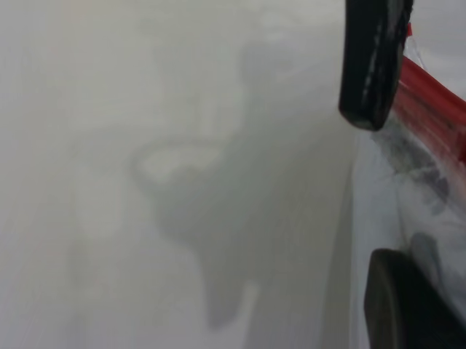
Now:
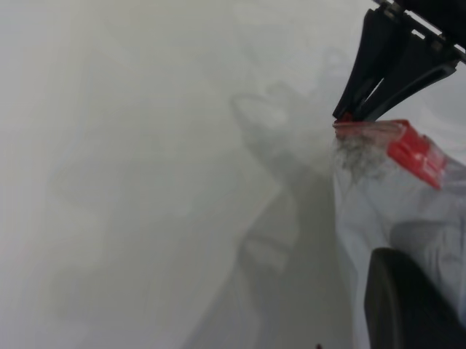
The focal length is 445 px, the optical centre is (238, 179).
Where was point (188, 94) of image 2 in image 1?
[120, 125]
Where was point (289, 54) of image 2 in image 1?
[227, 38]
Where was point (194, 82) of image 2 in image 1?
[124, 108]
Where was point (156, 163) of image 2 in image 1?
[99, 226]
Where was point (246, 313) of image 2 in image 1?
out of view
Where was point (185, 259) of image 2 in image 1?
[152, 338]
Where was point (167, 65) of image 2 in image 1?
[89, 97]
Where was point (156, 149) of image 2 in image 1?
[96, 207]
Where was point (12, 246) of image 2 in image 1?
out of view
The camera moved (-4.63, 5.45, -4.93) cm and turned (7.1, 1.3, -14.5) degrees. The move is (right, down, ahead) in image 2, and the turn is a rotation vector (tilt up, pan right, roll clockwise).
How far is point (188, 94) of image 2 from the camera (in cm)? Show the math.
Match in image 1: (120, 125)
Lens distortion: small
Without the rotation = (120, 125) rotated by (-7.1, -1.3, 14.5) degrees = (121, 151)
Parallax in x = 121 - 188 = -67 px
Pixels from centre = 121 - 238 = -117 px
Depth = (focal length * move right - pixels from centre * move ahead) / parallax = (445 * (-4.63) - (-117) * (-4.93)) / (-67) = (-2060.35 - 576.81) / (-67) = -2637.16 / (-67) = 39.4 cm
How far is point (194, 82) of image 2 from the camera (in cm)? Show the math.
Match in image 1: (124, 108)
Lens distortion: small
Without the rotation = (124, 108) rotated by (-7.1, -1.3, 14.5) degrees = (130, 136)
Parallax in x = 130 - 194 = -64 px
Pixels from centre = 130 - 238 = -108 px
Depth = (focal length * move right - pixels from centre * move ahead) / parallax = (445 * (-4.63) - (-108) * (-4.93)) / (-64) = (-2060.35 - 532.44) / (-64) = -2592.79 / (-64) = 40.5 cm
